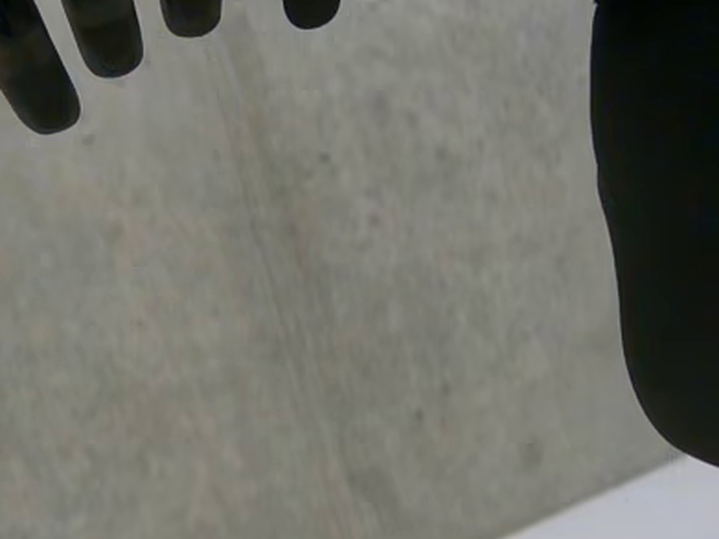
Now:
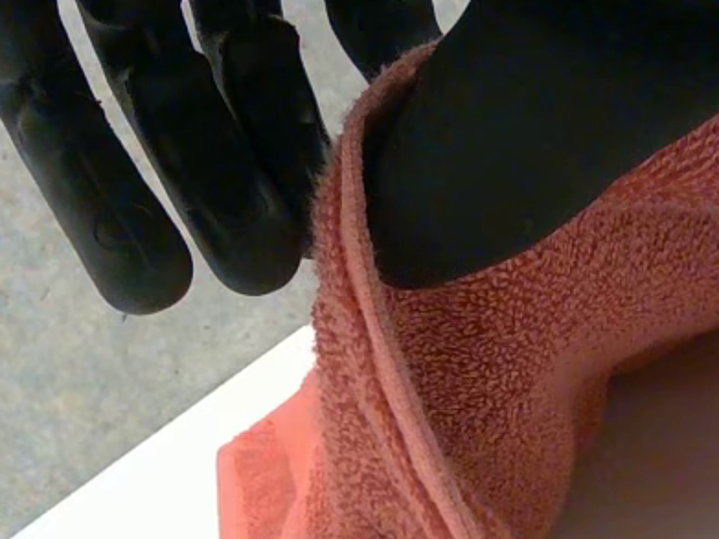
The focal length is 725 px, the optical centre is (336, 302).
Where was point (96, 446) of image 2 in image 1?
out of view
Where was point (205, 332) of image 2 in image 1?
out of view
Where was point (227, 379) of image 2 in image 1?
out of view
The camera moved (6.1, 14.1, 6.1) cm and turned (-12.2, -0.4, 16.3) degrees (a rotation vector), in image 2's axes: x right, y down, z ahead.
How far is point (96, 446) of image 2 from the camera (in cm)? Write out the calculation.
In image 1: out of view, so can't triangulate
Depth ~ 62.0 cm
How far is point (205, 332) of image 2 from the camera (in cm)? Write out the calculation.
In image 1: out of view, so can't triangulate
Depth ~ 64.1 cm
